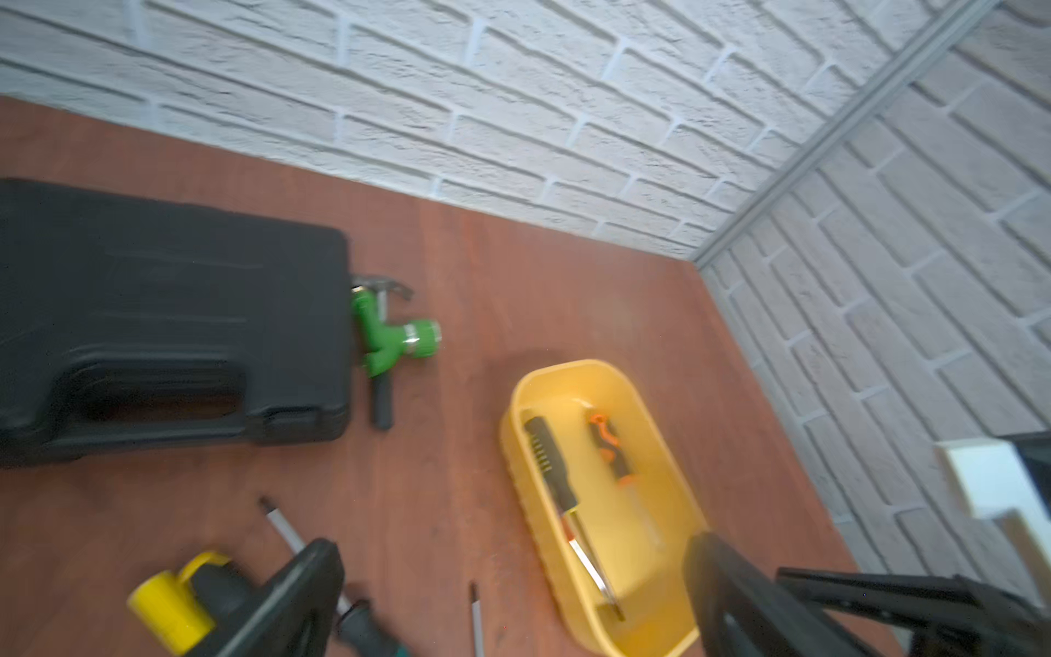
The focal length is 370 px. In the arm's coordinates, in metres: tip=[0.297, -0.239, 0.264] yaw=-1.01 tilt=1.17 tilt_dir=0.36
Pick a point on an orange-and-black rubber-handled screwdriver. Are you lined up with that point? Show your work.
Orange-and-black rubber-handled screwdriver: at (604, 434)
Going straight down, the gripper lands at: (375, 605)
Error right in the picture ≈ 0.218 m
Error up in the picture ≈ 0.158 m
Picture right, in the arm's axes = (cos(yaw), sin(yaw)) = (cos(-1.01), sin(-1.01)) = (0.532, -0.847)
Picture up, in the arm's axes = (-sin(yaw), cos(yaw)) = (0.847, 0.532)
Move = error right × picture right + error up × picture up = 0.218 × (0.532, -0.847) + 0.158 × (0.847, 0.532) = (0.250, -0.101) m
Goal = tip + move = (0.297, -0.239) + (0.250, -0.101) = (0.547, -0.340) m
Length of the move = √(0.250² + (-0.101)²) = 0.270 m
Lined up (within 0.02 m)? 0.270 ≥ 0.02, so no
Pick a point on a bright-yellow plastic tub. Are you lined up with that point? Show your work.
Bright-yellow plastic tub: at (567, 388)
Going straight down, the gripper lands at: (375, 605)
Error right in the picture ≈ 0.170 m
Error up in the picture ≈ 0.201 m
Picture right, in the arm's axes = (cos(yaw), sin(yaw)) = (cos(-1.01), sin(-1.01)) = (0.532, -0.847)
Picture up, in the arm's axes = (-sin(yaw), cos(yaw)) = (0.847, 0.532)
Move = error right × picture right + error up × picture up = 0.170 × (0.532, -0.847) + 0.201 × (0.847, 0.532) = (0.261, -0.037) m
Goal = tip + move = (0.297, -0.239) + (0.261, -0.037) = (0.558, -0.276) m
Length of the move = √(0.261² + (-0.037)²) = 0.264 m
Lined up (within 0.02 m)? 0.264 ≥ 0.02, so no
